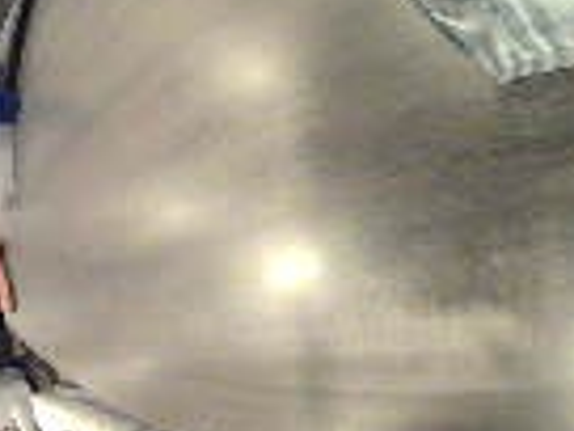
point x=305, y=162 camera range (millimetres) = 212
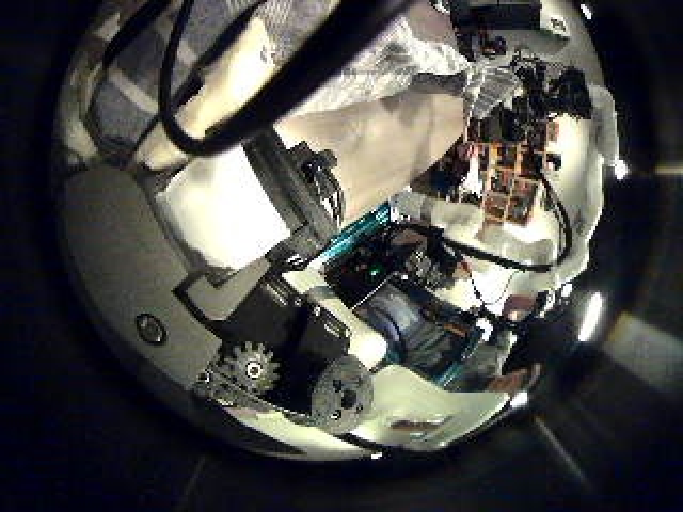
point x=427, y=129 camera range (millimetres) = 520
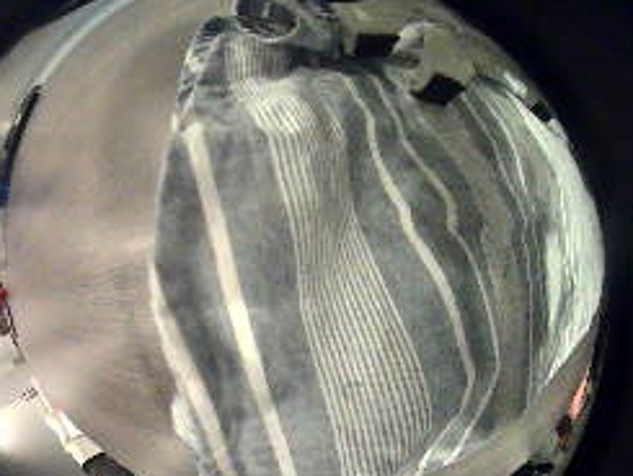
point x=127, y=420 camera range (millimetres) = 56
